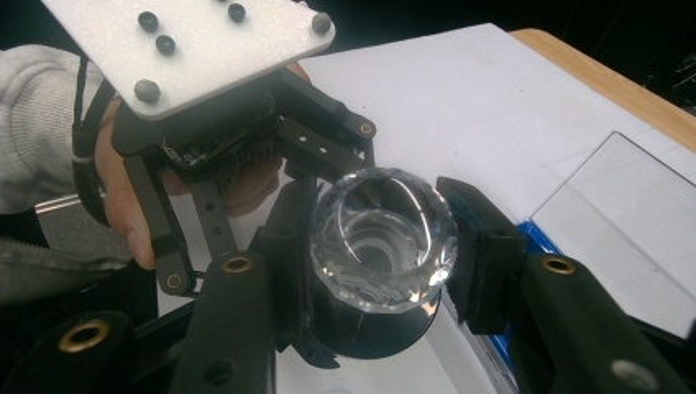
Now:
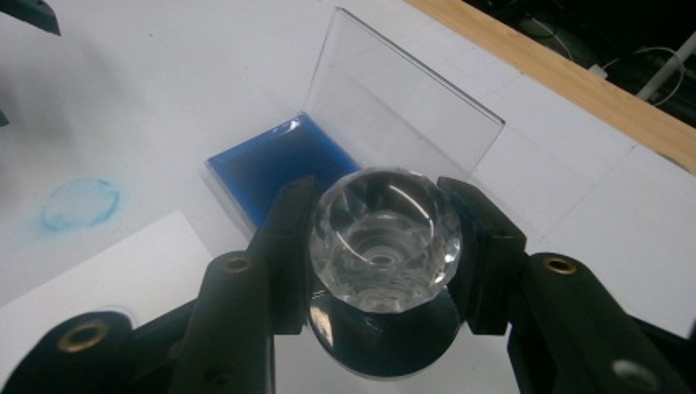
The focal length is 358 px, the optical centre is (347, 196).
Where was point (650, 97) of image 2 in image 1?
out of view
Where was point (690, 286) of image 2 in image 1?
out of view
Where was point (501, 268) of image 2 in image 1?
on the gripper
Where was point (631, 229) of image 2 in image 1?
out of view
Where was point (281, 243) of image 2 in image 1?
on the gripper
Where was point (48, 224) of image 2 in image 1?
hidden
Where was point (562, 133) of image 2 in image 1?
out of view
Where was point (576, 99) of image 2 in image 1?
out of view
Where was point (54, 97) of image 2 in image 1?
hidden
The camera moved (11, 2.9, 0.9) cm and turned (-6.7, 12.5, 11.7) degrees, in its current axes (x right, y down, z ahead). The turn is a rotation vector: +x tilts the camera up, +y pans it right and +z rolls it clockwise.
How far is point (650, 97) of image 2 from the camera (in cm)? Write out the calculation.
Same point in image 1: out of view, so can't triangulate
Depth by eye ~ 131.3 cm
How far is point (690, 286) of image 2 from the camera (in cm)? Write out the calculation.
Same point in image 1: out of view, so can't triangulate
Depth by eye ~ 23.4 cm
